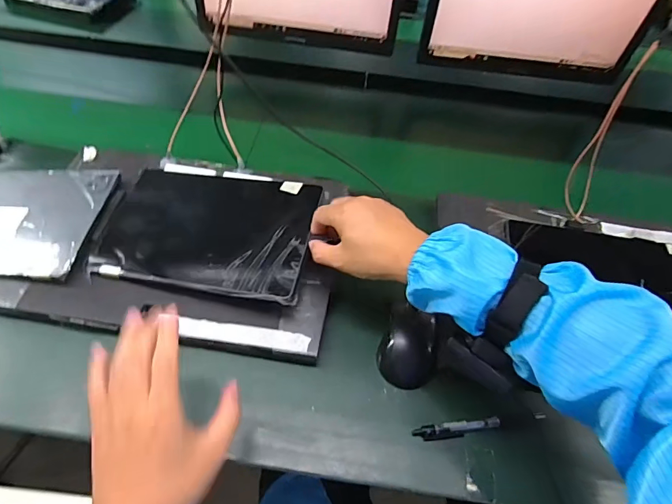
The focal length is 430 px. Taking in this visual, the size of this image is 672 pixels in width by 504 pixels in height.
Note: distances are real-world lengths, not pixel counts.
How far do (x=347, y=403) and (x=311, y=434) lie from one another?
48 millimetres

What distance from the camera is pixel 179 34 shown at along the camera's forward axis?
103.0cm

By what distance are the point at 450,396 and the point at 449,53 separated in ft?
2.026

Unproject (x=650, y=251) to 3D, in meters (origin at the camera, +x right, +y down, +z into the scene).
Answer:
(0.419, -0.001, 0.571)

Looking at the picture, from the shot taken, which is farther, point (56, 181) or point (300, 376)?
point (56, 181)

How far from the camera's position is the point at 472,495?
415mm

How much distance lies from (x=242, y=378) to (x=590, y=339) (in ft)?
1.096

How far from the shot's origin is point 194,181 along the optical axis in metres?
0.563

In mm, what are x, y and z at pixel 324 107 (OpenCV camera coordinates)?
(-26, -323, 954)

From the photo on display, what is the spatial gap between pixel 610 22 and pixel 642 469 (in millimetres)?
726

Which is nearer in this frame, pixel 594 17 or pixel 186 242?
pixel 186 242

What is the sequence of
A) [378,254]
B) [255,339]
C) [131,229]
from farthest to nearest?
[131,229]
[255,339]
[378,254]

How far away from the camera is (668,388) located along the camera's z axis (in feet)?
0.963

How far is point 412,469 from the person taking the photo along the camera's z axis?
424 mm

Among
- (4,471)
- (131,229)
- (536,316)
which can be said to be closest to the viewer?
(536,316)

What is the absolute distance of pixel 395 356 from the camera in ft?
1.547

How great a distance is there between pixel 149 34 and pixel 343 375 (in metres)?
0.956

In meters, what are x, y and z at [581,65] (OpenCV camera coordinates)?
(0.439, -0.334, 0.766)

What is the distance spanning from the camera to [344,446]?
0.430 m

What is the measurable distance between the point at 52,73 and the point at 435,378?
1.078 metres

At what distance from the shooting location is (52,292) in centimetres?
47.6

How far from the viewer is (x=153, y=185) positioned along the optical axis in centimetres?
56.4

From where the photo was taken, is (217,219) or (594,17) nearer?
(217,219)
